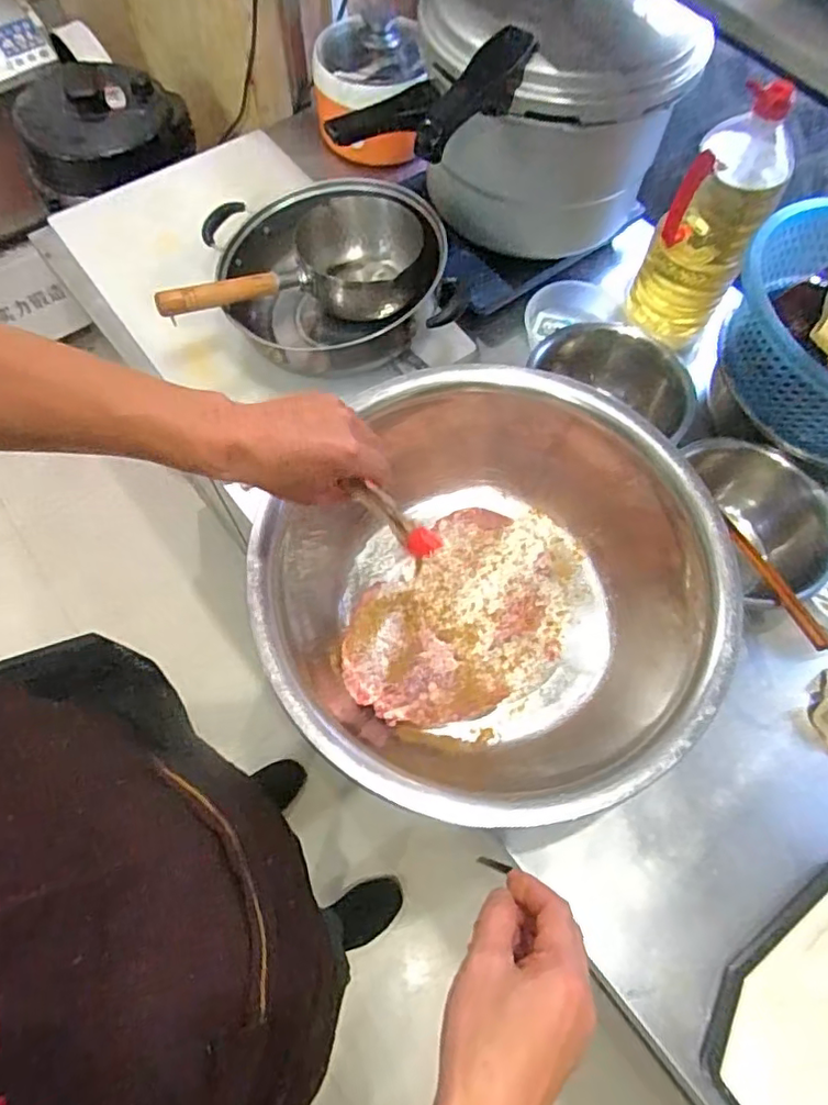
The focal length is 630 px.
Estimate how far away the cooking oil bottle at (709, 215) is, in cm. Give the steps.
Opposite edges: (788, 82), (652, 339)
Actual size ≈ 34.4 cm
Size in the image = √((788 - 652)² + (339 - 82)²) = 291 px
Depth = focal length × actual size / size in the image = 630 × 34.4 / 291 = 74.5 cm
